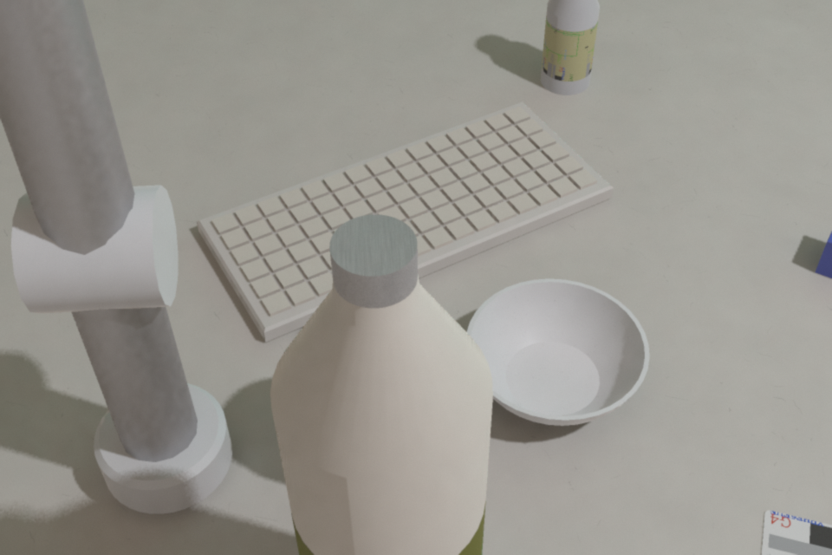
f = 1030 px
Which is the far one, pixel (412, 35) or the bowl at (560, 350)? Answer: pixel (412, 35)
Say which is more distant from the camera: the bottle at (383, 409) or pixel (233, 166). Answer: pixel (233, 166)
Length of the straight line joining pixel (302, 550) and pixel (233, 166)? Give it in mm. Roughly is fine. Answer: 466
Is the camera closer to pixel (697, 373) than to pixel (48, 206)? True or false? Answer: False
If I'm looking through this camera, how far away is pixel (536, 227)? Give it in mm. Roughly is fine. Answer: 801
